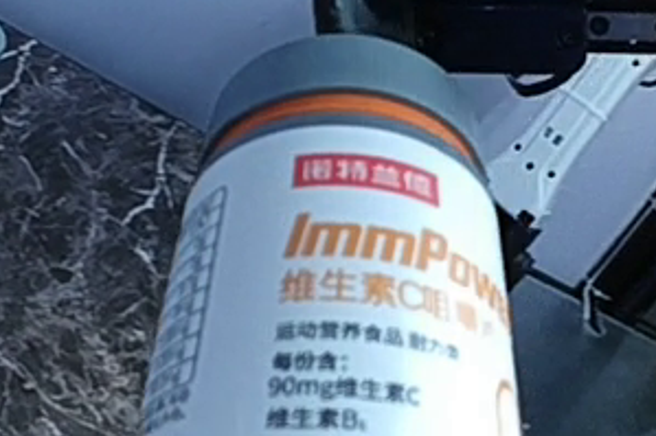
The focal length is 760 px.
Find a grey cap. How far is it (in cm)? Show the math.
Position in the image: (336, 60)
Edge pixels: (224, 88), (457, 88)
Size in pixels = 457 − 224 = 233 px
Actual size ≈ 4.0 cm
Depth = focal length × actual size ÷ size in pixels = 760 × 4.0 ÷ 233 = 13.0 cm
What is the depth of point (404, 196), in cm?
9.9
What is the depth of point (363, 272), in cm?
8.8
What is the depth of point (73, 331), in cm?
46.0
